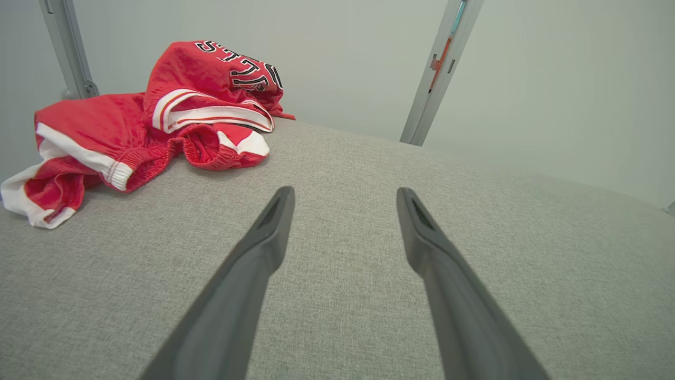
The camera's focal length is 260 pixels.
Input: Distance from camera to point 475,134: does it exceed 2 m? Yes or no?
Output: no
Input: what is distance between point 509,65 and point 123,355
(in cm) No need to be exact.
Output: 88 cm
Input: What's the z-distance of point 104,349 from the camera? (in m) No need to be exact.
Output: 0.15 m
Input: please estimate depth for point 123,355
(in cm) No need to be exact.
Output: 15 cm
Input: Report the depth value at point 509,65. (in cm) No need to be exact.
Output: 67 cm
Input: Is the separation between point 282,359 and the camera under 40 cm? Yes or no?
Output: yes
